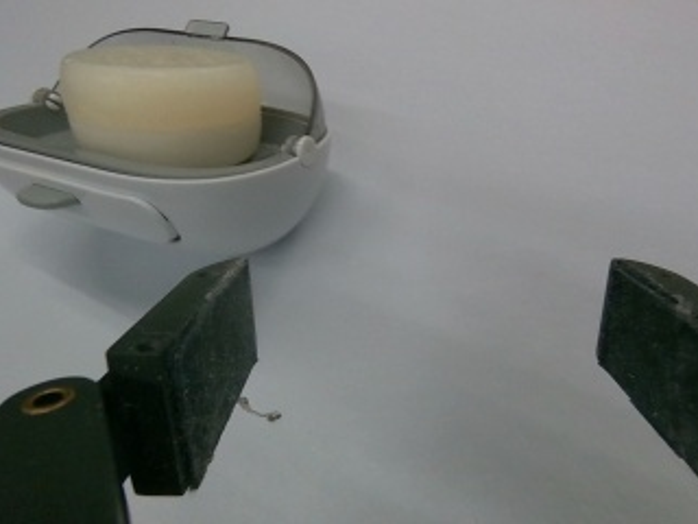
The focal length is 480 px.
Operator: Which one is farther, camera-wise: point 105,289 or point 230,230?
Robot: point 105,289
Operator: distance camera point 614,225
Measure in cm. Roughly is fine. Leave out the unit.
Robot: 17
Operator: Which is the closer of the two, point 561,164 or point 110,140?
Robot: point 110,140
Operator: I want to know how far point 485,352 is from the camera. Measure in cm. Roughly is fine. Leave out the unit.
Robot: 16
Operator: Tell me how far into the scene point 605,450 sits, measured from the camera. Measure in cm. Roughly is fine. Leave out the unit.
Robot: 13
